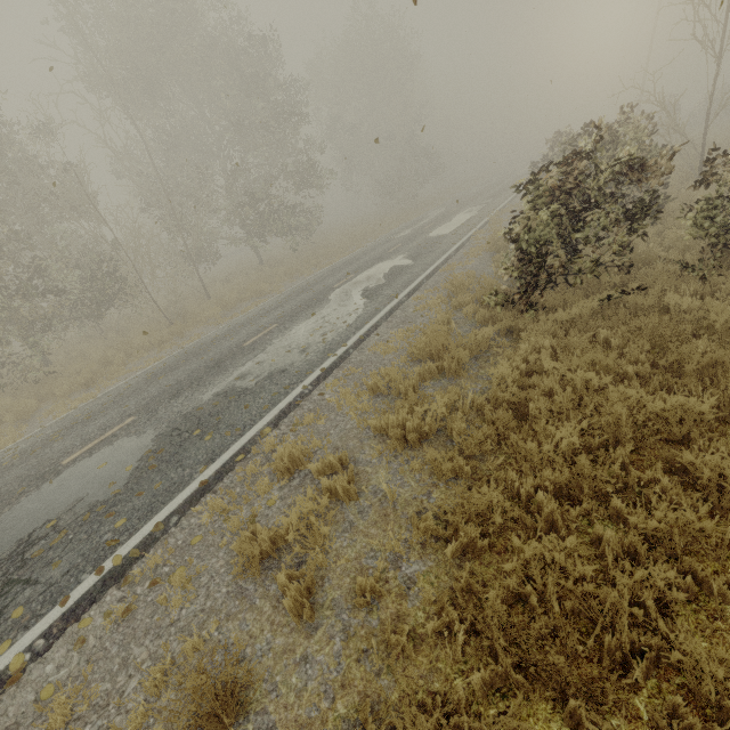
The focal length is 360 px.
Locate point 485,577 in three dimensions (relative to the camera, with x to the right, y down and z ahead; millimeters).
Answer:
(1155, 2041, 3502)

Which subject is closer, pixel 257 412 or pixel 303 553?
pixel 303 553

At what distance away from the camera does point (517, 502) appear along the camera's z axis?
4.14 metres

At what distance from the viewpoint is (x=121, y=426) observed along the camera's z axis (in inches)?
312

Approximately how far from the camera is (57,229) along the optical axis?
15.9m

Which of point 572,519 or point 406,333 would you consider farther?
point 406,333

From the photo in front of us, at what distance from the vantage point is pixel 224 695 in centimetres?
283

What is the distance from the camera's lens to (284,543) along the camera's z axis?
426cm

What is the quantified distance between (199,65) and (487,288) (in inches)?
867

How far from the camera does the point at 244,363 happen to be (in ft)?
30.8

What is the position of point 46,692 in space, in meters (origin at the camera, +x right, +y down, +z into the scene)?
(-3.00, 3.09, 3.44)

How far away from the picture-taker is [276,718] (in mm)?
2824

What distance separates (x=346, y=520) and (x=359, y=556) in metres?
0.52

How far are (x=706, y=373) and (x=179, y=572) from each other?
6.75 meters

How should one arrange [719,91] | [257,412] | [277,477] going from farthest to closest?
[719,91]
[257,412]
[277,477]

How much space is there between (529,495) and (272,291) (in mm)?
16699

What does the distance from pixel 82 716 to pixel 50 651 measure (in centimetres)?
101

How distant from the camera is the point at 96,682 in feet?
11.3

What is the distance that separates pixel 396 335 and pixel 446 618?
6.32 m

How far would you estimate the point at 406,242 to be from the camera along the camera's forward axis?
62.3ft

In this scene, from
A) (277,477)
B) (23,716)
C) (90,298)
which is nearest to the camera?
(23,716)

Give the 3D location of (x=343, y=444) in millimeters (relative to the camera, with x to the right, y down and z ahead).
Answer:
(-327, 1229, 5660)

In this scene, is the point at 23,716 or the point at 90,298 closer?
the point at 23,716
